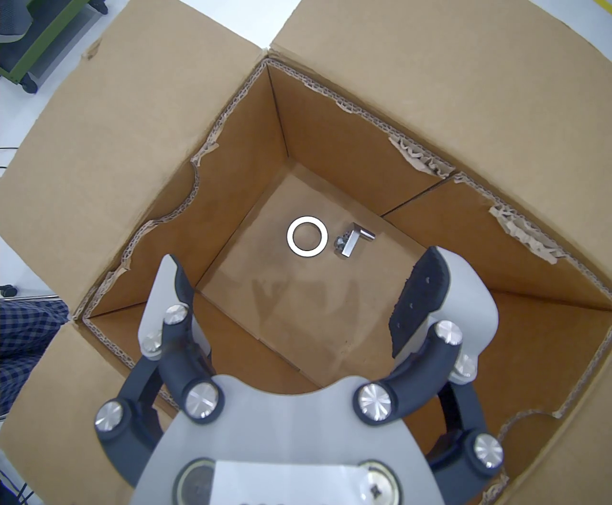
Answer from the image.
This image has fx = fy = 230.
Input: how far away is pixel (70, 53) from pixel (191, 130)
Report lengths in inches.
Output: 68.8
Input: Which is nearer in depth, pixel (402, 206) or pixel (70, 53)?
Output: pixel (402, 206)
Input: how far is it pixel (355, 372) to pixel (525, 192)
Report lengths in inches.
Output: 10.0
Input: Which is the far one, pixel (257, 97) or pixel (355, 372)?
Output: pixel (355, 372)
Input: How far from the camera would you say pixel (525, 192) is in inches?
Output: 4.9
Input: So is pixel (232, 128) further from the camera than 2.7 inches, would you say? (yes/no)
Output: Yes.
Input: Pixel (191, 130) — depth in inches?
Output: 6.0
